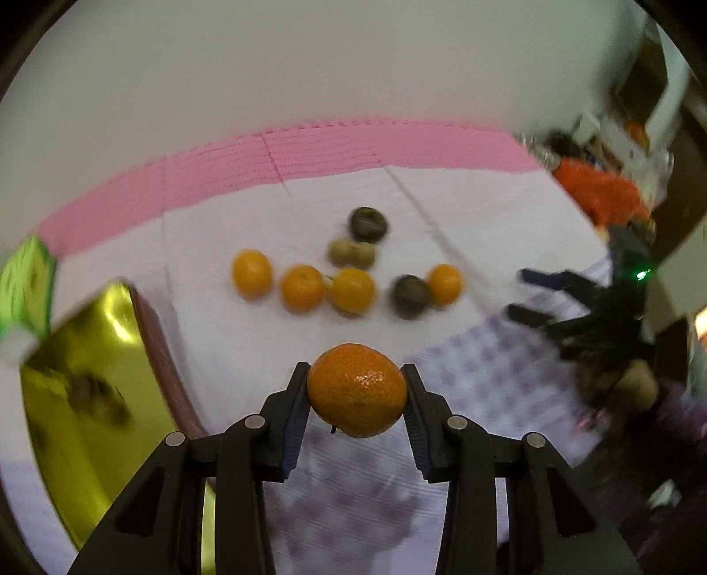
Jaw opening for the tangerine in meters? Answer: 0.039 meters
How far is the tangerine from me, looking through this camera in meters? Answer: 0.092 meters
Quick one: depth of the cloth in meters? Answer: 0.231 meters
